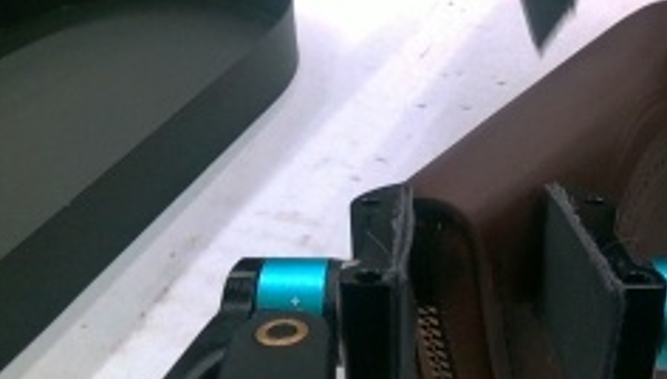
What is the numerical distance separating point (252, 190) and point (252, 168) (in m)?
0.013

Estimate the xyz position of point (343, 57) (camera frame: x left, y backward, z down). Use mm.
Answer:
(-6, -304, -63)

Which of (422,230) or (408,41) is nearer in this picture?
(422,230)

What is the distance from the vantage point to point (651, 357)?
68 millimetres

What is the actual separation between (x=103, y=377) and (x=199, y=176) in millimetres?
87

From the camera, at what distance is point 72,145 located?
0.851ft

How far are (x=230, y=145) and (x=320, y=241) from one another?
0.066m

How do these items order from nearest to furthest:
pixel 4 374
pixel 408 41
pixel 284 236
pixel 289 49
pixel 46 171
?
pixel 4 374 → pixel 284 236 → pixel 46 171 → pixel 289 49 → pixel 408 41

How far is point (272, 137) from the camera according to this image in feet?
0.844

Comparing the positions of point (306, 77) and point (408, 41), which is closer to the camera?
point (306, 77)

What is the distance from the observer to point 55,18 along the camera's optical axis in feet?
1.120

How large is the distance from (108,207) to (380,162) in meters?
0.097

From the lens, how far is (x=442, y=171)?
99 millimetres

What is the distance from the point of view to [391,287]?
2.88 inches

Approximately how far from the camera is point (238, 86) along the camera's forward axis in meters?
0.248

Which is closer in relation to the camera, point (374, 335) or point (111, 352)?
point (374, 335)

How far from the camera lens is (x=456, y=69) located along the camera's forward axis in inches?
11.48

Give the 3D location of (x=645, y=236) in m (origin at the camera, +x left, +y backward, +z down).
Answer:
(-0.065, -0.120, 0.010)

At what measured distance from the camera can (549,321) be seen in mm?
91

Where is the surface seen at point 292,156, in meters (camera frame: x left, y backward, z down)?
(0.015, -0.246, -0.012)

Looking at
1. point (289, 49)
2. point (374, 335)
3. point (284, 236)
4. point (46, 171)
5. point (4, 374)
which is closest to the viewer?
point (374, 335)

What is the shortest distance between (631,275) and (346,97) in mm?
216

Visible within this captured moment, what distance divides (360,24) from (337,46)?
0.026m
